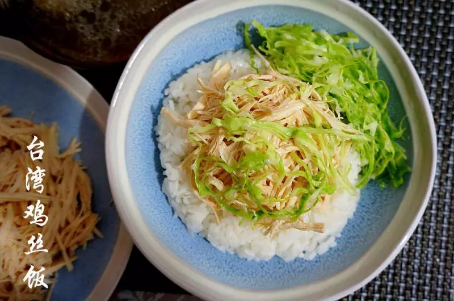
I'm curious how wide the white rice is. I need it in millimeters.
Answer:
Around 135 millimetres
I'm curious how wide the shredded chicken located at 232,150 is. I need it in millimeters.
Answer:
Around 116 millimetres
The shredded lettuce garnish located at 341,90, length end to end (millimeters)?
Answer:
Around 137 millimetres
